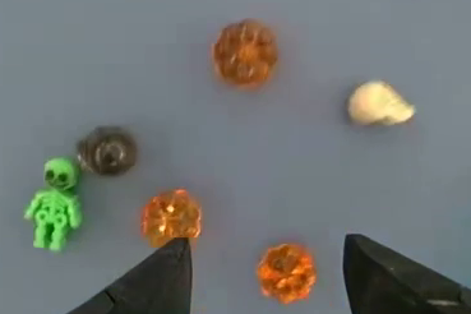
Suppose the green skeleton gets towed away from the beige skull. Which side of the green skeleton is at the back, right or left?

right

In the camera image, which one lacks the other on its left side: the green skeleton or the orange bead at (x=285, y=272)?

the green skeleton

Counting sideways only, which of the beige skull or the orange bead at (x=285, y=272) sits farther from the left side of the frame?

the beige skull

